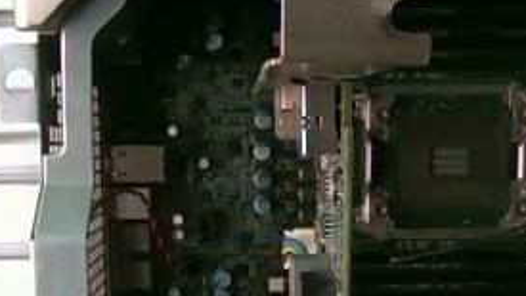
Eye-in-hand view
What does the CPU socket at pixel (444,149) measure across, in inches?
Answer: 3.1
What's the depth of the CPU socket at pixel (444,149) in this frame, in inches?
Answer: 14.5
